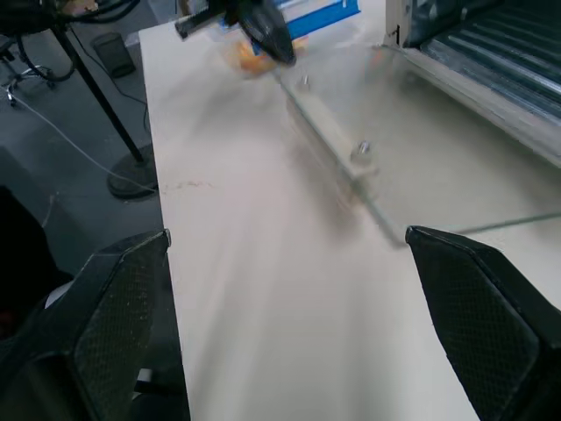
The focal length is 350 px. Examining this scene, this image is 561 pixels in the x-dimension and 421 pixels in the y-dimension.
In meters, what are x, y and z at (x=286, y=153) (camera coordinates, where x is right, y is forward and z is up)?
(0.010, 0.320, 0.050)

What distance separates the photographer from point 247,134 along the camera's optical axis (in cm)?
35.8

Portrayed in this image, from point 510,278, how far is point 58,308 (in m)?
0.085

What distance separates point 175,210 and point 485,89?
270 mm

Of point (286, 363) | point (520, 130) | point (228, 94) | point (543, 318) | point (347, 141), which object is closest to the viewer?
point (543, 318)

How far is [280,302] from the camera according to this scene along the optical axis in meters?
0.218

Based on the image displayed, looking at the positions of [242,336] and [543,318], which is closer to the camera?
[543,318]

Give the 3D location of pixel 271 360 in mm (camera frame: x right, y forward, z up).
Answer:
(-2, 194, -86)

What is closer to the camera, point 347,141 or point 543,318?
point 543,318

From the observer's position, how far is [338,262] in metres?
0.228

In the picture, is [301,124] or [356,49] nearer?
[301,124]

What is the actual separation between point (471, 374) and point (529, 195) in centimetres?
20.5

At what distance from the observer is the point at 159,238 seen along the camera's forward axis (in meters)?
0.095

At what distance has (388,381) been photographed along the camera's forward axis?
17.2 cm

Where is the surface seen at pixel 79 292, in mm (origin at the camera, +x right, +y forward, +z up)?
(-36, 64, -16)

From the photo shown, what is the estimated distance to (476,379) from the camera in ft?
0.229

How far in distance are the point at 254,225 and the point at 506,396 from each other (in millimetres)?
216

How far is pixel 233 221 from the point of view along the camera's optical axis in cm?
27.7

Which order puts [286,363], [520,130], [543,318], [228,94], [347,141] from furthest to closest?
1. [228,94]
2. [347,141]
3. [520,130]
4. [286,363]
5. [543,318]

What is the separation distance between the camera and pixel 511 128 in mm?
239

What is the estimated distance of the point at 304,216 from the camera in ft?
0.862

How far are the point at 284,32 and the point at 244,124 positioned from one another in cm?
10.2

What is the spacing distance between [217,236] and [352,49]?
316 mm
